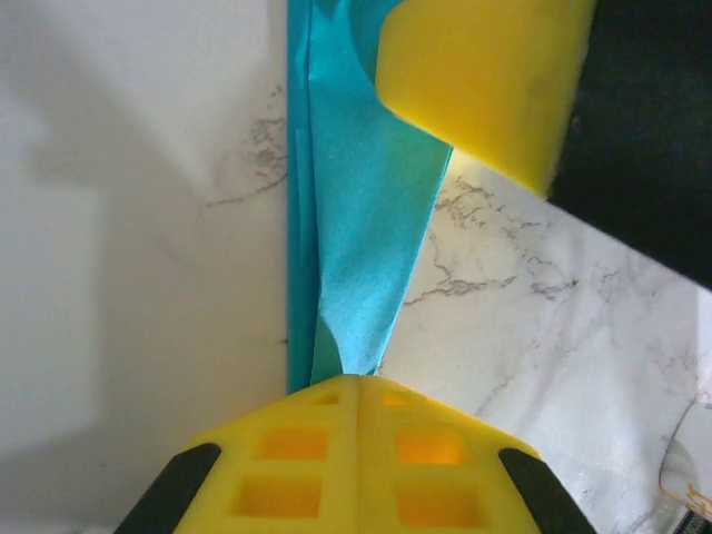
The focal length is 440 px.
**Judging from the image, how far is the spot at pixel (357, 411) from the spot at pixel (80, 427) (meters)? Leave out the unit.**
0.042

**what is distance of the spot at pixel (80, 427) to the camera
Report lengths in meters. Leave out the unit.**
0.063

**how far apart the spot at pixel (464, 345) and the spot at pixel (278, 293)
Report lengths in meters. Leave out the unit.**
0.059

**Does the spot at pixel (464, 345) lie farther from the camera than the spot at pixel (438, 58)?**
yep

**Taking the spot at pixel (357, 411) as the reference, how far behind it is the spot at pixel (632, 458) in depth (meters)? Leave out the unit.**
0.145

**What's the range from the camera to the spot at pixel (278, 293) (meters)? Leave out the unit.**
0.079

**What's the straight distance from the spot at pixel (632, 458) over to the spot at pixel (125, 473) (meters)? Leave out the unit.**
0.242

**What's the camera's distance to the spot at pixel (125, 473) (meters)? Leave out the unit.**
0.068

